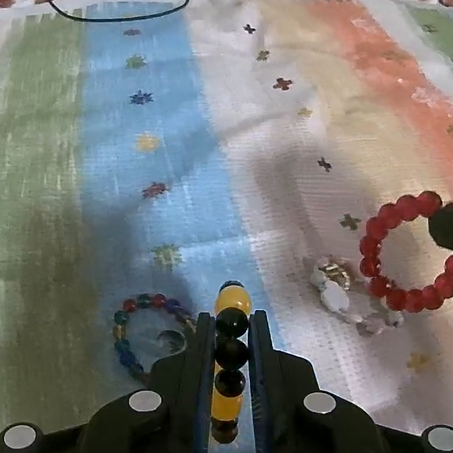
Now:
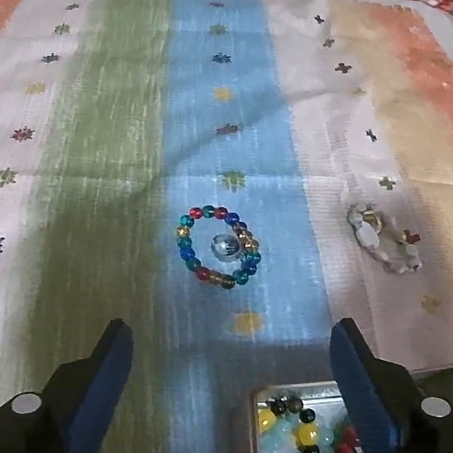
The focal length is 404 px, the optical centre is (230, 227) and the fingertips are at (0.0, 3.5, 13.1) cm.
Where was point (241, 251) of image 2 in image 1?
[188, 346]
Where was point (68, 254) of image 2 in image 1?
out of view
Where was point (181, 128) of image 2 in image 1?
[102, 196]
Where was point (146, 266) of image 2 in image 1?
[85, 382]
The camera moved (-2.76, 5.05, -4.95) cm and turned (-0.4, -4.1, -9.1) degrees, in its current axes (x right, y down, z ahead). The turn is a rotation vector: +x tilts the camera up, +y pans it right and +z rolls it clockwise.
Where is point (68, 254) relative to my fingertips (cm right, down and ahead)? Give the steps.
In image 1: out of view, so can't triangulate
Depth ≈ 27.1 cm
Right of the camera ≈ -11.5 cm
Down from the camera ≈ 1.9 cm
From the fingertips = (right, down, depth) − fingertips = (-11.5, 1.9, 27.1) − (0.0, 3.5, 13.1) = (-11.5, -1.6, 14.0) cm
Between the fingers? no
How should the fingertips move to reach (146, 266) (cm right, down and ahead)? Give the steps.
In image 1: (85, 382)
Lens distortion: too large to triangulate
Depth ≈ 27.7 cm
Right of the camera = (x − centre x) × depth ÷ focal length = (146 − 230) × 27.7 ÷ 404 = -5.8 cm
Down from the camera = (y − centre y) × depth ÷ focal length = (266 − 227) × 27.7 ÷ 404 = 2.7 cm
From the fingertips = (right, down, depth) − fingertips = (-5.8, 2.7, 27.7) − (0.0, 3.5, 13.1) = (-5.8, -0.8, 14.6) cm
Between the fingers? no
